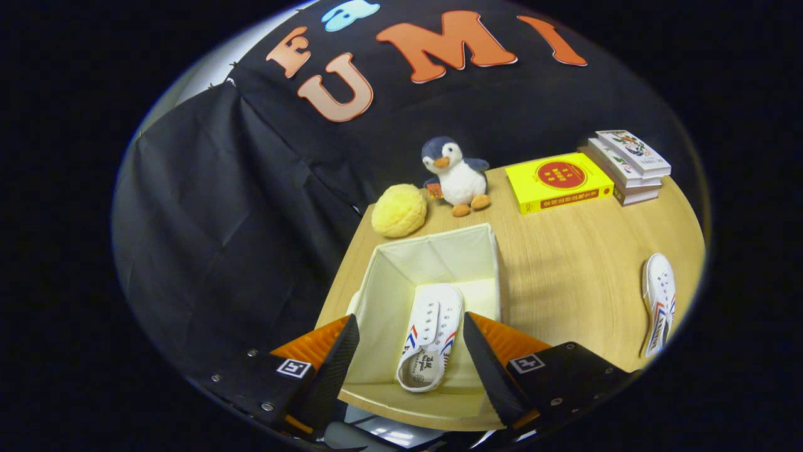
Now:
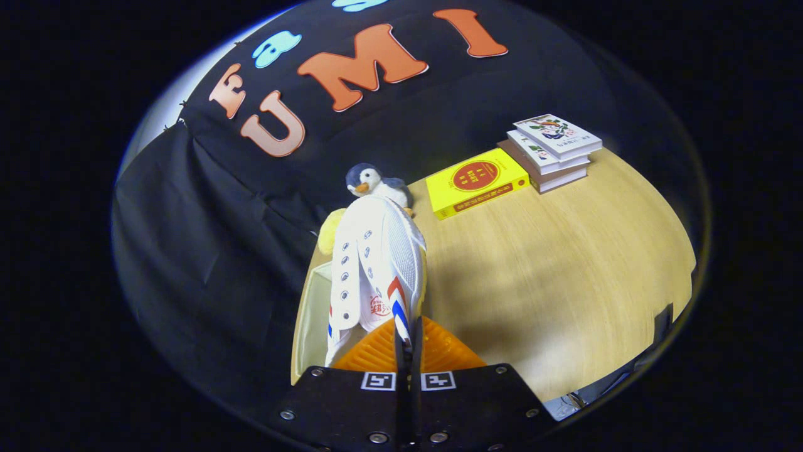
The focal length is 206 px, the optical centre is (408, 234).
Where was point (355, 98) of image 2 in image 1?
[437, 73]
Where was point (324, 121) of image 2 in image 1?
[394, 91]
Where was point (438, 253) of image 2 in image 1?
[522, 249]
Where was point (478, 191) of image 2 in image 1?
[566, 190]
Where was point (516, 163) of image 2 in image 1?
[601, 171]
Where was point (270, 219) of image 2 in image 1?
[312, 186]
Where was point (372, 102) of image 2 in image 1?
[453, 81]
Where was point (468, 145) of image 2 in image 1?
[542, 143]
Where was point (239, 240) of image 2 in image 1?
[273, 205]
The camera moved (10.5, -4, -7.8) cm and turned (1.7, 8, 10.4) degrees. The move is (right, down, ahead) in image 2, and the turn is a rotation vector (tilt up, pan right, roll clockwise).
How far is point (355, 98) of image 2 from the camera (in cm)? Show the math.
In image 1: (437, 73)
Lens distortion: too large to triangulate
Estimated depth ≈ 53.6 cm
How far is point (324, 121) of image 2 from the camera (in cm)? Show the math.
In image 1: (394, 91)
Lens distortion: too large to triangulate
Estimated depth ≈ 60.5 cm
